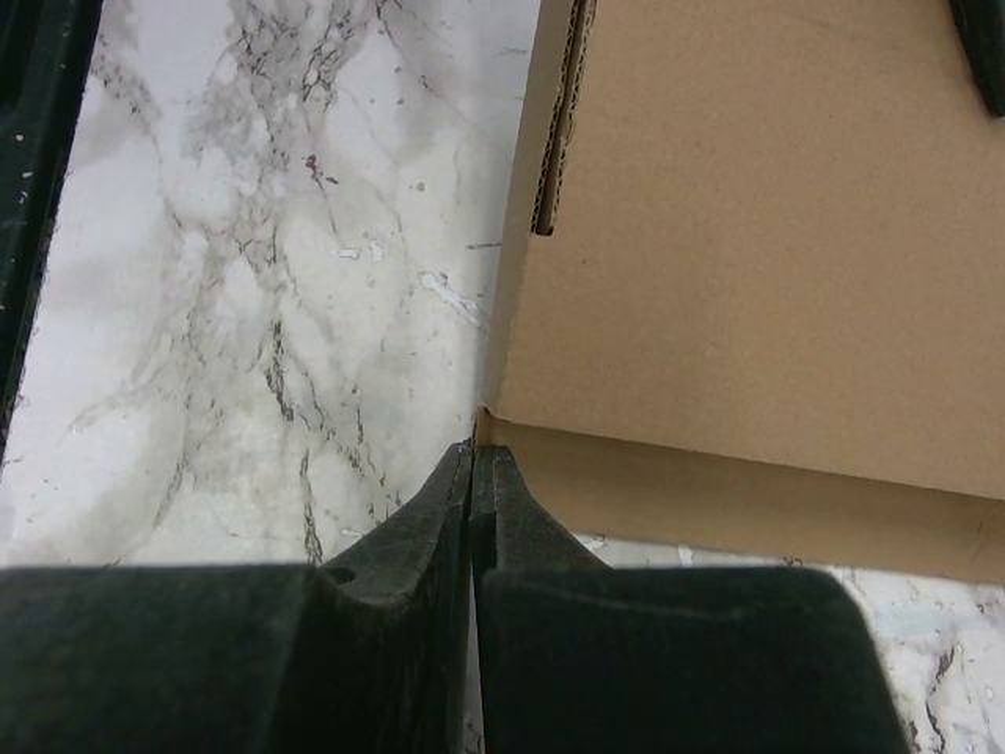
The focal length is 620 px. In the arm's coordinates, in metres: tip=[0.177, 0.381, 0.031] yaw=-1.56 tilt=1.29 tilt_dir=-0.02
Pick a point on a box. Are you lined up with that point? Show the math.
Box: pixel (748, 344)
Going straight down, the gripper lands at: (477, 455)
Offset right in the image ≈ 0.054 m
Offset up in the image ≈ 0.016 m
Image right, in the arm's axes = (cos(yaw), sin(yaw)) = (cos(-1.56), sin(-1.56)) = (0.011, -1.000)
Image up, in the arm's axes = (-sin(yaw), cos(yaw)) = (1.000, 0.011)
Move = offset right * image right + offset up * image up = 0.054 * (0.011, -1.000) + 0.016 * (1.000, 0.011) = (0.017, -0.054) m
New position = tip + move = (0.177, 0.381) + (0.017, -0.054) = (0.194, 0.327) m
Length of the move = sqrt(0.017^2 + (-0.054)^2) = 0.057 m
Lined up (within 0.02 m)? 0.057 >= 0.02, so no
